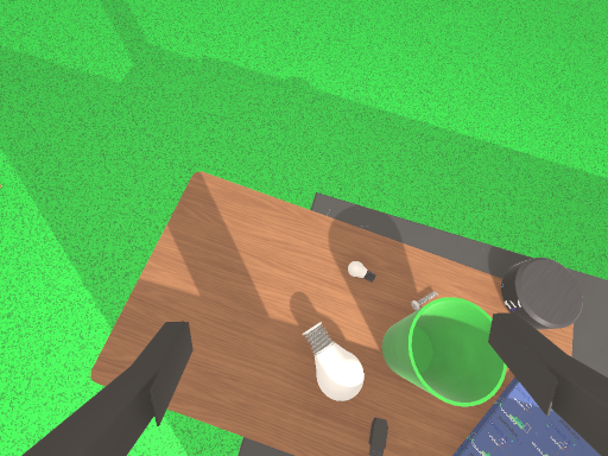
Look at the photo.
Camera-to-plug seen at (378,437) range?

36.3cm.

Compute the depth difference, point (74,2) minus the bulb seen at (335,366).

135.4cm.

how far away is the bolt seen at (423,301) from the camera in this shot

41.9cm.

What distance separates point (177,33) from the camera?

170.8cm.

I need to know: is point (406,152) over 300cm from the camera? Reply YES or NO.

NO.

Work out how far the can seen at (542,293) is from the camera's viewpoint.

41.0cm.

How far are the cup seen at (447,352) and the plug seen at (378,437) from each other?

11.7cm.

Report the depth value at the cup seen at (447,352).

38.0cm.

